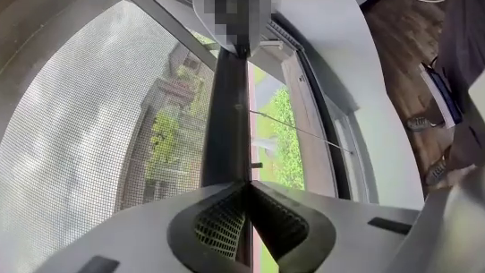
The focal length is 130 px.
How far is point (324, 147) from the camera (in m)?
0.30
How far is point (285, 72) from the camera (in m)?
0.55
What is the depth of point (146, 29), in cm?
29.8
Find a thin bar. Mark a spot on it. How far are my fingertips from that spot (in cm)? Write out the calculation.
Where the fingertips would meet: pixel (255, 179), depth ≈ 11.0 cm
Thin bar: pixel (225, 120), depth ≈ 11.9 cm
Forward = object depth - fingertip depth = 11.9 - 11.0 = 0.9 cm
Right of the fingertips ≈ -2.6 cm
Down from the fingertips ≈ -5.1 cm
Total distance = sqrt(forward^2 + right^2 + down^2) = sqrt(0.9^2 + (-2.6)^2 + (-5.1)^2) = 5.8 cm
